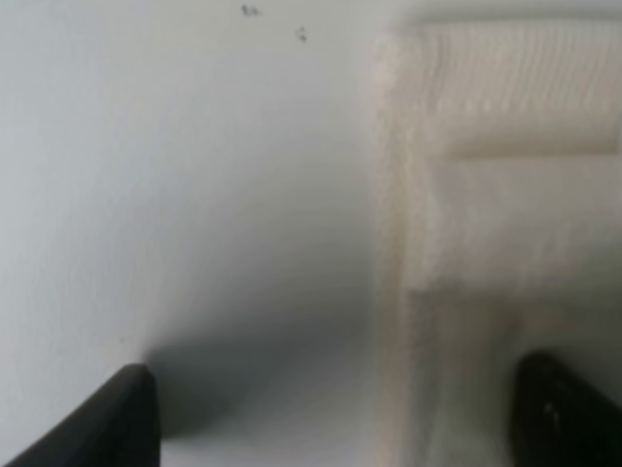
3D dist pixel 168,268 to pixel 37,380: 4 centimeters
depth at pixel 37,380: 13 centimeters
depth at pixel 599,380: 13 centimeters
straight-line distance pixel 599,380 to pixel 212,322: 8 centimeters
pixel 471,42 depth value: 11 centimeters
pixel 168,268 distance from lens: 12 centimeters
